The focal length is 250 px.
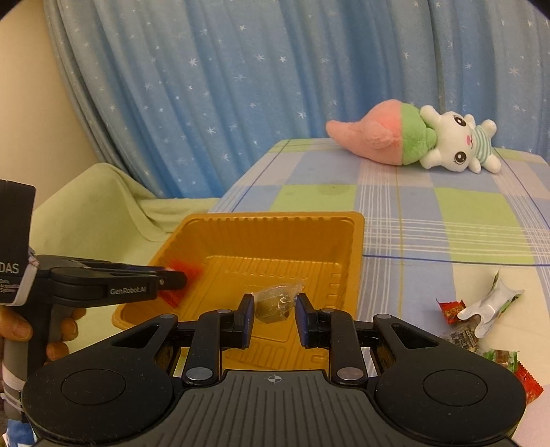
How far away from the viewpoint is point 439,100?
1.640ft

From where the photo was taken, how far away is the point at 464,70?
43.3 centimetres

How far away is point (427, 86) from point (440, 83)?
5.1cm

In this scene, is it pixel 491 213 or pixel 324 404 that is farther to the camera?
pixel 491 213

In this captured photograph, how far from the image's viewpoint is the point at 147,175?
44.29 inches

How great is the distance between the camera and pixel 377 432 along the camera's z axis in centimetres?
3.7

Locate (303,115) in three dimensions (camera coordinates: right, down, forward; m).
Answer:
(0.087, -0.366, 0.706)

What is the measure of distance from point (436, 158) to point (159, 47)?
3.220ft

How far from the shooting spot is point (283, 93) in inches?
26.72

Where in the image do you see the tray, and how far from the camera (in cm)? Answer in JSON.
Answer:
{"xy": [275, 217], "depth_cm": 34.0}

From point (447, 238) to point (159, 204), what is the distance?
111.0 cm

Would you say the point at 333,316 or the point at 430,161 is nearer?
the point at 333,316

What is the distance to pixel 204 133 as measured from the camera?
2.832 ft

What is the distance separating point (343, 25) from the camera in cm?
48.7

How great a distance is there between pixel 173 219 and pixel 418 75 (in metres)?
1.037

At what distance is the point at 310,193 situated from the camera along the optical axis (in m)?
0.478

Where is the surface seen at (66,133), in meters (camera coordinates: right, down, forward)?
(-1.103, -0.556, 0.941)

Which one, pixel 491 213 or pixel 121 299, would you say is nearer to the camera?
pixel 121 299
